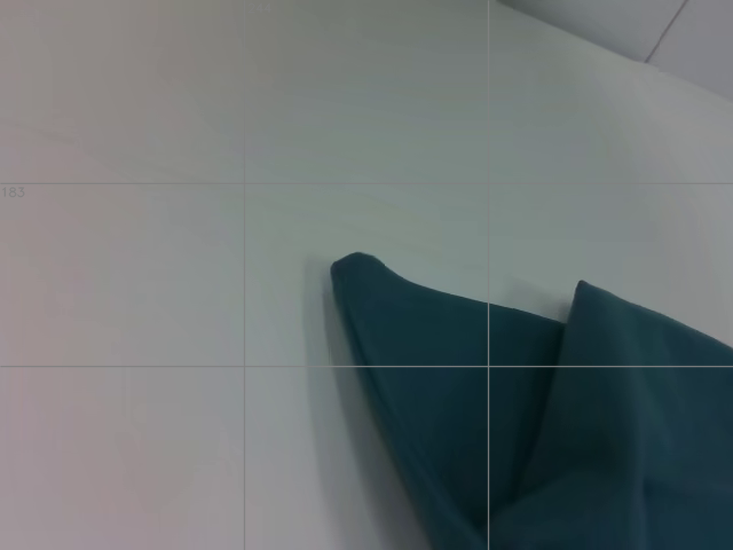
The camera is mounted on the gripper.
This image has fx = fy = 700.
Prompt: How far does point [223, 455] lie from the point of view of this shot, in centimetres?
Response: 22.2

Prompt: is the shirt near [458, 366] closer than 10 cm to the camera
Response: no

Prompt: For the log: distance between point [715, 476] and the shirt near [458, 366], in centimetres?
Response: 11.9

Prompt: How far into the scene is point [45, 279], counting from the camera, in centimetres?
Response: 24.7

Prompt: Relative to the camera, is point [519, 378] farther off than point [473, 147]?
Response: no

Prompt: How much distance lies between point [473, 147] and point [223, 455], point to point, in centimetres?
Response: 33.0

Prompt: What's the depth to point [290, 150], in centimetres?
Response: 38.3

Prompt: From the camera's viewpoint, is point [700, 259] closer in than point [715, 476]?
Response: no

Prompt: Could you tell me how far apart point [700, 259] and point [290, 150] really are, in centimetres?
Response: 30.8

